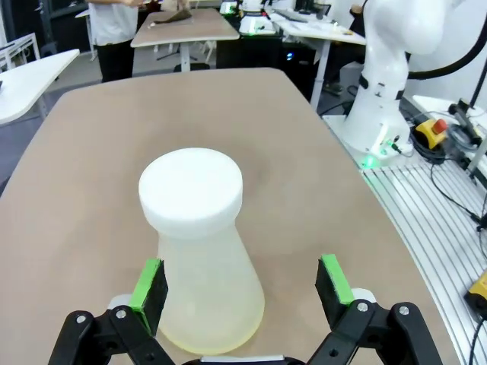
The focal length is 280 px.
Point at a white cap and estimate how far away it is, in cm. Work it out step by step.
Location: (190, 188)
Opposite edges: (139, 193), (241, 193)
Apparent size = 241 - 139 = 102 px
True size ≈ 4.7 cm
Depth = focal length · true size / apparent size = 280 · 4.7 / 102 = 12.9 cm
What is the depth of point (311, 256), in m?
0.30
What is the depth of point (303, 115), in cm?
51.8
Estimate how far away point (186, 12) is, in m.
1.91
